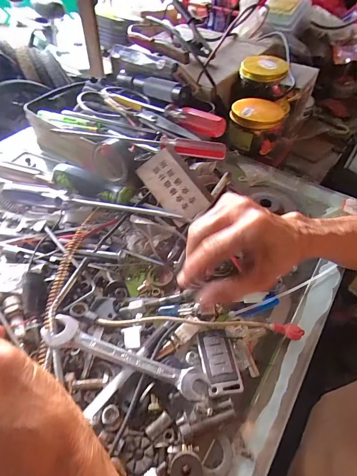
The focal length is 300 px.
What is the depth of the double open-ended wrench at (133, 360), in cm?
26.3
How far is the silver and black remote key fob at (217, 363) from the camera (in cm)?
27.5
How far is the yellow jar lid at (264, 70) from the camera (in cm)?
55.6
